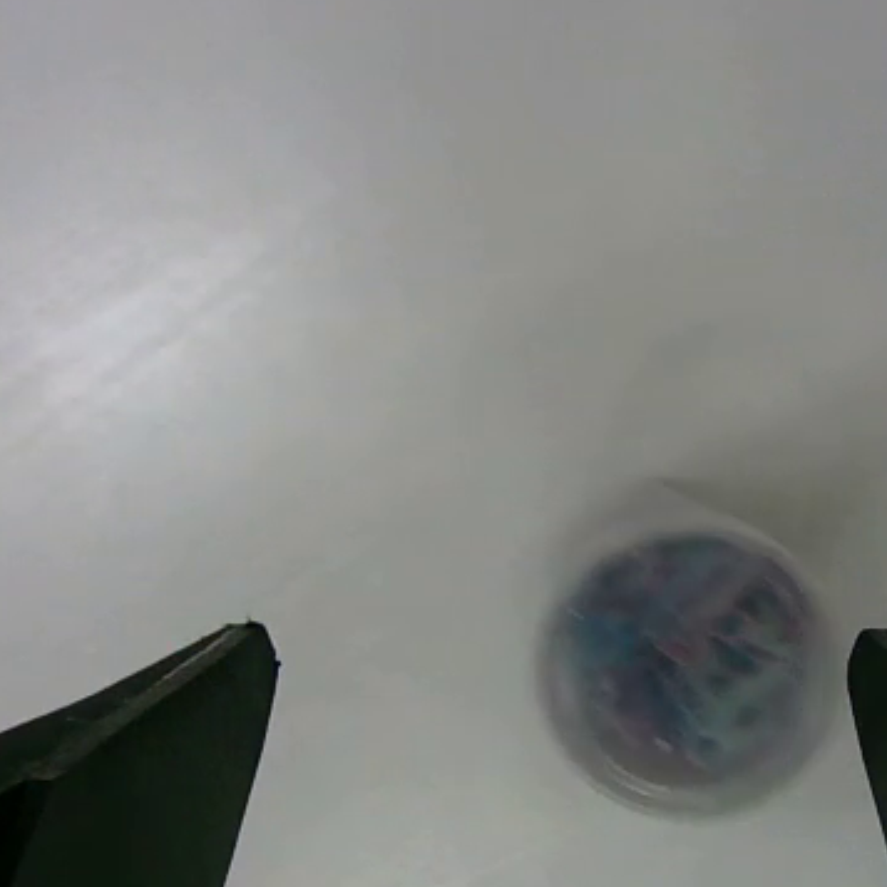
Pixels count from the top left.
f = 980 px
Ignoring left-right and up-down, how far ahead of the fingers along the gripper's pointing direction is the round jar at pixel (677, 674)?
2.6cm
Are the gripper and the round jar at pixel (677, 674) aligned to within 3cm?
nope
